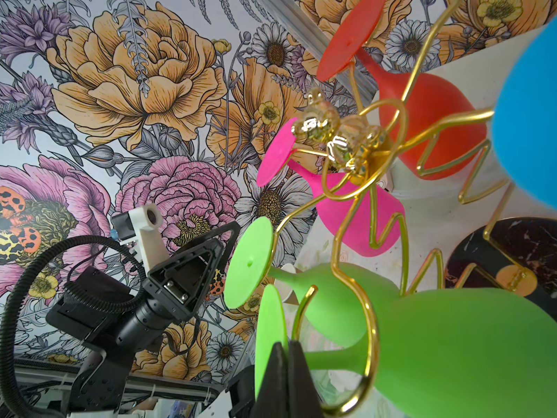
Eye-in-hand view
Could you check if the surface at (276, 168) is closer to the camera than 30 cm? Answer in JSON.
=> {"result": true}
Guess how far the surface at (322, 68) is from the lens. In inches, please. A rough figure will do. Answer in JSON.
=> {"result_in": 9}
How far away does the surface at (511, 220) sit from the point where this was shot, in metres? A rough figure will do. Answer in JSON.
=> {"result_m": 0.28}
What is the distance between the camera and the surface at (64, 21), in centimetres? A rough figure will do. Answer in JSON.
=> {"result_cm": 50}
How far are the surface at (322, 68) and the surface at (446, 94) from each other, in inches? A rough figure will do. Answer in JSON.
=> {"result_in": 5}
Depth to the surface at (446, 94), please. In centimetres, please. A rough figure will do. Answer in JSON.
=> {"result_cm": 22}
